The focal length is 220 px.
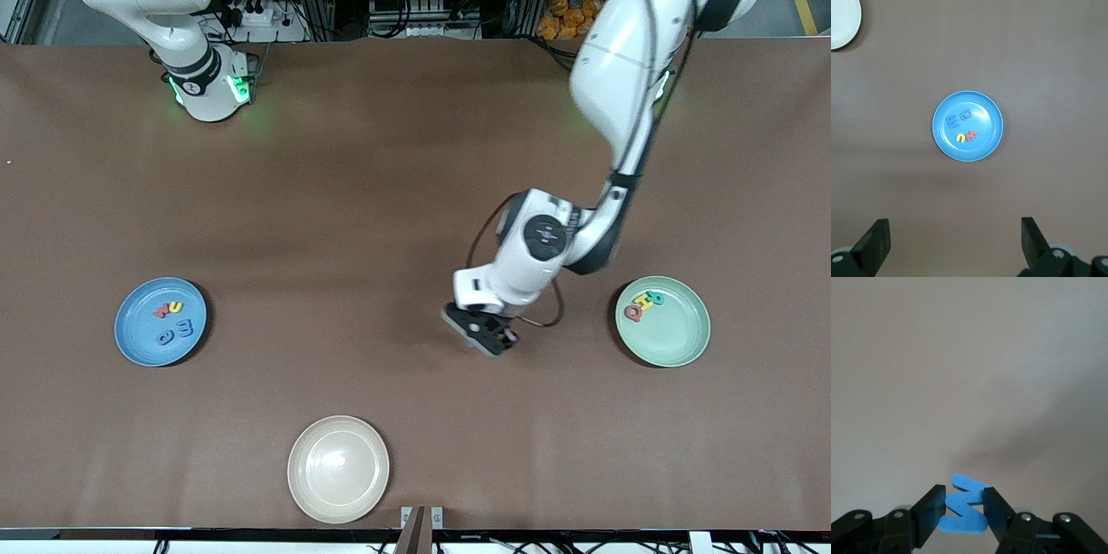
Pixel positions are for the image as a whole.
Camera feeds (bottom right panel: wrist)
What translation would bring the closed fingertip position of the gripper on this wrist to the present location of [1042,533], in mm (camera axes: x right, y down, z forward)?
(37, -10, -64)

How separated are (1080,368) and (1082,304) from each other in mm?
76

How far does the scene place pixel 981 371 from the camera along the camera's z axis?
0.241 metres

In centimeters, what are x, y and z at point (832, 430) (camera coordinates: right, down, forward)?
(-14.3, 1.6, 23.7)

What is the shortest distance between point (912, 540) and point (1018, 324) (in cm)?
23.3

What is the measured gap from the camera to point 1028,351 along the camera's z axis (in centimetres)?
24.3

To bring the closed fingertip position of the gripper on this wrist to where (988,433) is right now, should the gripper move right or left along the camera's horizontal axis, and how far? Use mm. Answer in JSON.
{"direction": "right", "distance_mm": 23}

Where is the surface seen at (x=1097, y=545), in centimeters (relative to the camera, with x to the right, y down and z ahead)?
(5.1, 5.1, 8.5)

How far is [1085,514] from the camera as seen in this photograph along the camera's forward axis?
0.219 m

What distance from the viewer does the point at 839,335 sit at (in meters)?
0.250

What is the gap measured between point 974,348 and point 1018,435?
0.342ft

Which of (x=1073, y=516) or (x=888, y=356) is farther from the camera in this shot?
(x=888, y=356)

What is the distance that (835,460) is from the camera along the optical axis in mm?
234

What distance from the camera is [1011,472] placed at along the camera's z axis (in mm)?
226

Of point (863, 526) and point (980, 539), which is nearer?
point (863, 526)

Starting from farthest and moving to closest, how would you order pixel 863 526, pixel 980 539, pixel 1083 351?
pixel 1083 351 → pixel 980 539 → pixel 863 526

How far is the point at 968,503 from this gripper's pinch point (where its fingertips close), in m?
0.023

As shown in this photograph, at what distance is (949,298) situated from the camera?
0.253 m

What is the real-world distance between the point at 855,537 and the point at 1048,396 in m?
0.206

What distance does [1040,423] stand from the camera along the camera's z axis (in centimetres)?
23.2

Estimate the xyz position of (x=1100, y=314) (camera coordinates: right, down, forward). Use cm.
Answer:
(14.8, -11.4, 24.6)

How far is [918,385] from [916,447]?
66mm

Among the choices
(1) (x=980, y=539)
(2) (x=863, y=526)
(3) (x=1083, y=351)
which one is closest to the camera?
(2) (x=863, y=526)

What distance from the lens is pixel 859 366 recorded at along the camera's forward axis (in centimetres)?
24.5

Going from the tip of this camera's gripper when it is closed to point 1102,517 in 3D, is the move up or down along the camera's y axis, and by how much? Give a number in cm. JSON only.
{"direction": "down", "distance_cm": 3.9}

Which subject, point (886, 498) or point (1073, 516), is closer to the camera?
point (1073, 516)

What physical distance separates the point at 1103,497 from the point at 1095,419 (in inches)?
3.14
